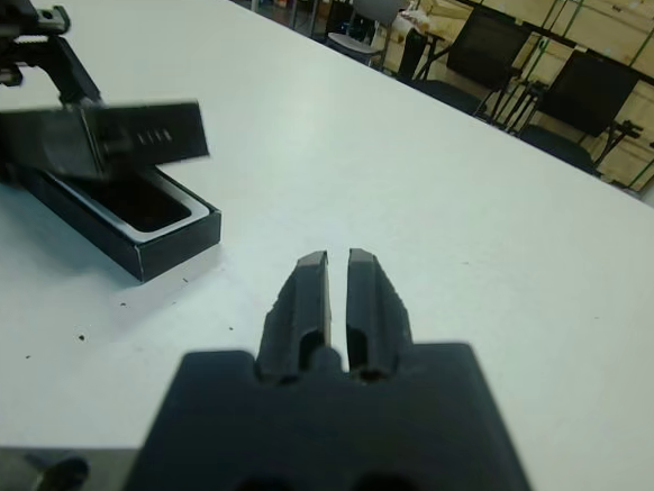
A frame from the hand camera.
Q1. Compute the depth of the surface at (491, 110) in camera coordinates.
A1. 238.4 cm

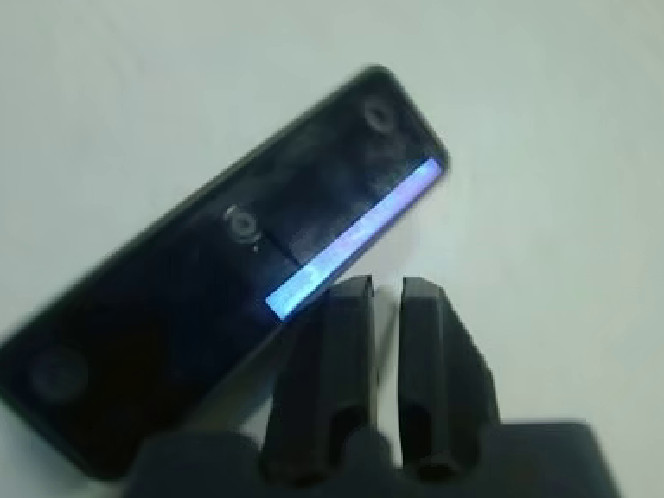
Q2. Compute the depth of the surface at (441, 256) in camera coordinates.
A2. 12.1 cm

